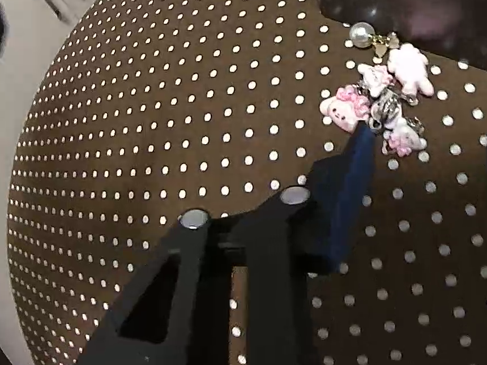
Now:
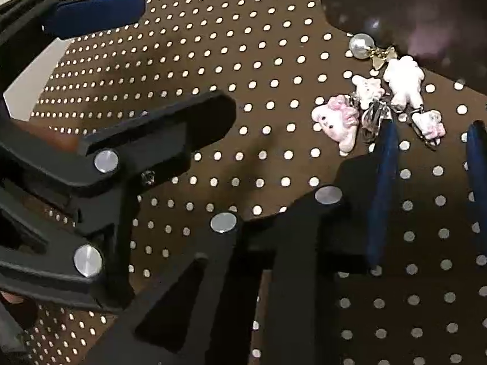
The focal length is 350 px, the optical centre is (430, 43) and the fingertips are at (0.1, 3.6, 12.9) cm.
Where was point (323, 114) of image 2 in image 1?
[333, 106]
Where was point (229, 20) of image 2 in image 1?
[218, 22]
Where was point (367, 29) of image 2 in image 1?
[365, 17]
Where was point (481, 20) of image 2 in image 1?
out of view
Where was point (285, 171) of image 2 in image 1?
[299, 169]
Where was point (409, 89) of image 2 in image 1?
[416, 74]
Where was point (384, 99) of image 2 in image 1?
[391, 87]
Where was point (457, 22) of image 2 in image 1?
[456, 3]
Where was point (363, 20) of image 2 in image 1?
[359, 9]
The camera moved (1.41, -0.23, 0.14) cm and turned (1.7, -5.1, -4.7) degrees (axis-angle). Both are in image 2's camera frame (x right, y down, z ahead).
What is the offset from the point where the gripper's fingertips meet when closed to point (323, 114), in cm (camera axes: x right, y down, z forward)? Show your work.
Match in image 1: (333, 106)
Lens distortion: small
With the camera's turn undone = (333, 106) rotated by (-1.7, 5.1, 4.7) degrees = (360, 109)
Shift in x = 360 - 323 = 37 px
Pixels from centre = 360 - 430 = -70 px
Depth = (focal length * move right - pixels from centre * move ahead) / shift = (350 * 1.41 - (-70) * 0.14) / 37 = (493.5 - (-9.8)) / 37 = 503.3 / 37 = 13.6 cm
Right of the camera ≈ -4.4 cm
Down from the camera ≈ 2.9 cm
Offset = (right, down, depth) - fingertips = (-4.4, 2.9, 13.6) - (0.1, 3.6, 12.9) = (-4.5, -0.7, 0.7) cm
Would the fingertips close on that exact spot? maybe
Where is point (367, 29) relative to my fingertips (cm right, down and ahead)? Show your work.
Match in image 1: (365, 17)
Lens distortion: small
With the camera's turn undone = (365, 17) rotated by (-1.7, 5.1, 4.7) degrees = (399, 24)
Shift in x = 399 - 367 = 32 px
Pixels from centre = 399 - 430 = -31 px
Depth = (focal length * move right - pixels from centre * move ahead) / shift = (350 * 1.41 - (-31) * 0.14) / 32 = (493.5 - (-4.34)) / 32 = 497.84 / 32 = 15.6 cm
Right of the camera = (x - centre x) * depth / focal length = (367 - 430) * 15.6 / 350 = -2.8 cm
Down from the camera = (y - centre y) * depth / focal length = (29 - 43) * 15.6 / 350 = -0.6 cm
Offset = (right, down, depth) - fingertips = (-2.8, -0.6, 15.6) - (0.1, 3.6, 12.9) = (-2.9, -4.2, 2.7) cm
Would the fingertips close on that exact spot? no
